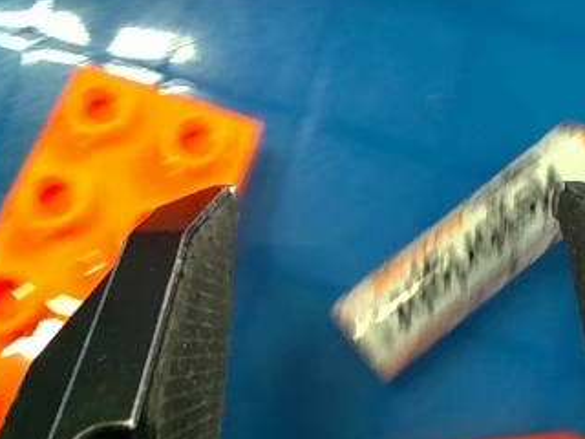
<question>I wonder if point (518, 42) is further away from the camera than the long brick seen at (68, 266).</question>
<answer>yes</answer>
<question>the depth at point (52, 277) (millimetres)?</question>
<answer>104 millimetres</answer>
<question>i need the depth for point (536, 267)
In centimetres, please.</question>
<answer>12.1 centimetres</answer>
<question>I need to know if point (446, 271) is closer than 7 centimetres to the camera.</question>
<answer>no</answer>
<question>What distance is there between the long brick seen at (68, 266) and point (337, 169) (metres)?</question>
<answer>0.046 metres</answer>
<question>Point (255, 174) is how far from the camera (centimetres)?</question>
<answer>12.2 centimetres</answer>
